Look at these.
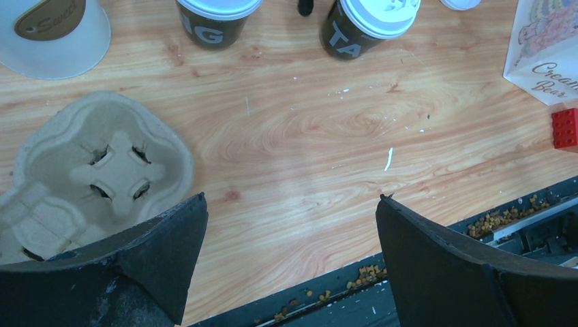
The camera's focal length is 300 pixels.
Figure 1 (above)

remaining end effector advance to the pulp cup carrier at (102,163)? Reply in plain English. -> Something like 79mm.
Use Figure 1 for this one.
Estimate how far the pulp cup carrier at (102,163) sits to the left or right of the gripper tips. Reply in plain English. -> 164mm left to line up with the pulp cup carrier at (102,163).
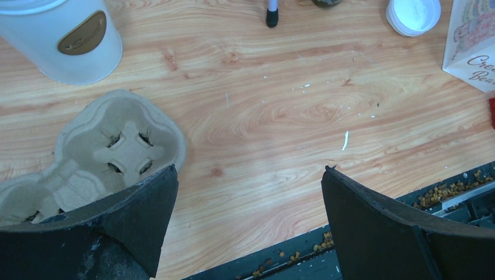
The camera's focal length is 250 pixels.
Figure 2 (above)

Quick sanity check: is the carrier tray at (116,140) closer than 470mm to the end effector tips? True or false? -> True
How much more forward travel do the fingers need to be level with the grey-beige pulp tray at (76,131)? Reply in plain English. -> 75mm in the pointing direction.
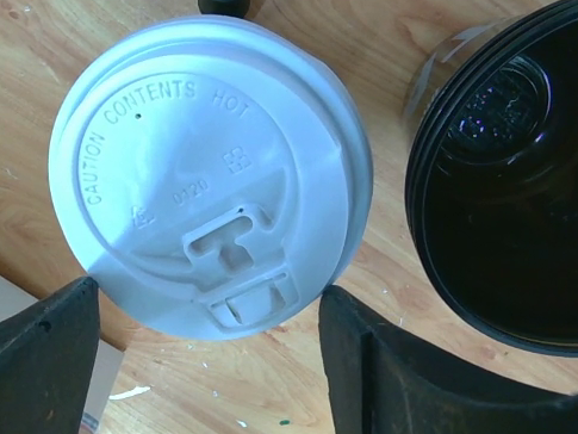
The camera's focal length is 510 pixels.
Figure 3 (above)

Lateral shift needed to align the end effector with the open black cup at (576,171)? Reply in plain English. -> Roughly 130mm right.
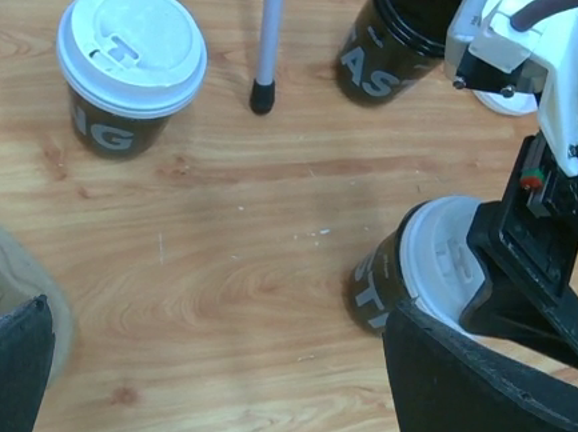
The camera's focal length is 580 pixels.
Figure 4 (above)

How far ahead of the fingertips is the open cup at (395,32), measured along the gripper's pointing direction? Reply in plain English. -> Roughly 301mm ahead of the tips.
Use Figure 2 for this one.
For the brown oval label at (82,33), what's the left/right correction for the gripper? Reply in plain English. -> About 166mm left, I think.
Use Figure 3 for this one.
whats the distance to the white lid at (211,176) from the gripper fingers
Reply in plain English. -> The white lid at (211,176) is 37mm away.
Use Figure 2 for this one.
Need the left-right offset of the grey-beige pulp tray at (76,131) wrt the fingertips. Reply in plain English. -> 164mm left or so.
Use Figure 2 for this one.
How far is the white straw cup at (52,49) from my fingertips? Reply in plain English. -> About 240mm from the white straw cup at (52,49).
